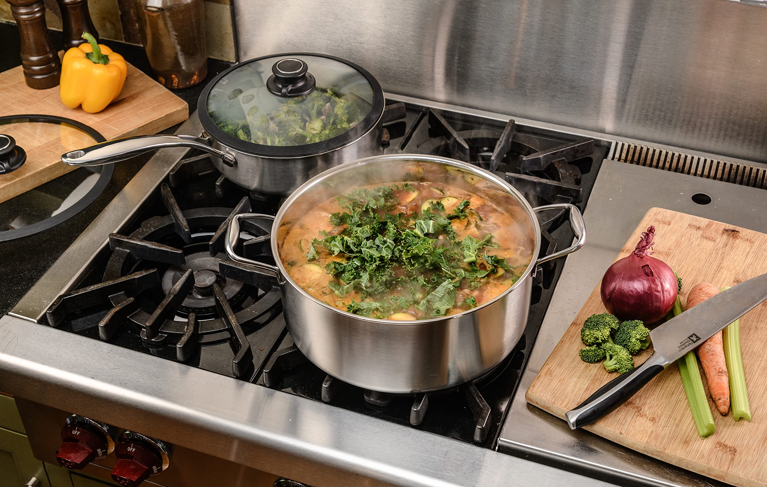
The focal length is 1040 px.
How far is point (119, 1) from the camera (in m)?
1.56
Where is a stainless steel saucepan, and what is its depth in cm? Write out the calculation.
Pixel: (416, 338)
Edges: (232, 258), (584, 240)
Apparent size = sqrt((584 - 232)**2 + (258 - 240)**2) = 352 px
Physical size ~ 35.1 cm
Distance from the camera = focal length * physical size / apparent size = 1040 * 35.1 / 352 = 103.7 cm
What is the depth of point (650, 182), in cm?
131.2
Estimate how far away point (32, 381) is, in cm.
110.9
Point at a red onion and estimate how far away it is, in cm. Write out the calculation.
Pixel: (640, 284)
Edges: (631, 319), (653, 226)
Apparent size = sqrt((653 - 631)**2 + (319 - 226)**2) = 96 px
Physical size ~ 10.1 cm
Distance from the camera = focal length * physical size / apparent size = 1040 * 10.1 / 96 = 109.4 cm
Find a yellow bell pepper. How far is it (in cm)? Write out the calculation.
Pixel: (91, 76)
Edges: (83, 109), (101, 44)
Apparent size = sqrt((101 - 83)**2 + (109 - 44)**2) = 67 px
Physical size ~ 9.1 cm
Distance from the camera = focal length * physical size / apparent size = 1040 * 9.1 / 67 = 141.3 cm
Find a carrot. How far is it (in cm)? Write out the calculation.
Pixel: (712, 353)
Edges: (700, 284), (724, 414)
Apparent size = sqrt((724 - 700)**2 + (414 - 284)**2) = 132 px
Physical size ~ 13.5 cm
Distance from the camera = focal length * physical size / apparent size = 1040 * 13.5 / 132 = 106.4 cm
